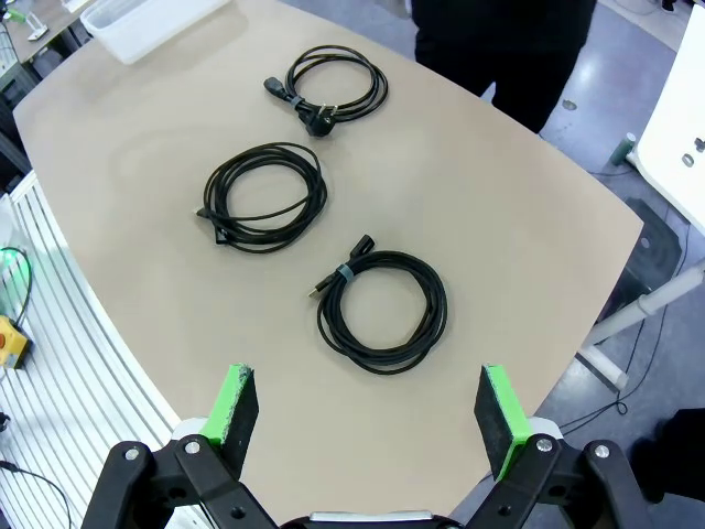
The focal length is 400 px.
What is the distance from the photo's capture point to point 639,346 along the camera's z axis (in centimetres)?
119.9

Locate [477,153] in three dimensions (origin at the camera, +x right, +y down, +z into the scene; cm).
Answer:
(17.0, -16.5, 51.0)

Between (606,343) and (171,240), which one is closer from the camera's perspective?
(171,240)

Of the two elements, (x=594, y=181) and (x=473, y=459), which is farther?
(x=594, y=181)

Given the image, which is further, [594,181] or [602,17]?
[602,17]

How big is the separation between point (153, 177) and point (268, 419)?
1.263 ft

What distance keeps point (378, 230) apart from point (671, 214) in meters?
1.73

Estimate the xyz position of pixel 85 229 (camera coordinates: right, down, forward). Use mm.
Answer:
(-407, -68, 509)

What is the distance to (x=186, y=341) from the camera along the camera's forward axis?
0.44m

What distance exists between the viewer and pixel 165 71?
2.063ft

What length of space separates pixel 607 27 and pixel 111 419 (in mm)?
3253

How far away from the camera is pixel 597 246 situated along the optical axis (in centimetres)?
45.2

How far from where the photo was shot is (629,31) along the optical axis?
6.434ft

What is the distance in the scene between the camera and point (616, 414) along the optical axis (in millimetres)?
1124

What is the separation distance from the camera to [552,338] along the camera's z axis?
16.33 inches

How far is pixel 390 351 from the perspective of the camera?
40.5 cm

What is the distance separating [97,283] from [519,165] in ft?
1.98

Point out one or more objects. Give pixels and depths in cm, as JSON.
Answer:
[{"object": "bin", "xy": [155, 22], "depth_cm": 60.7}]
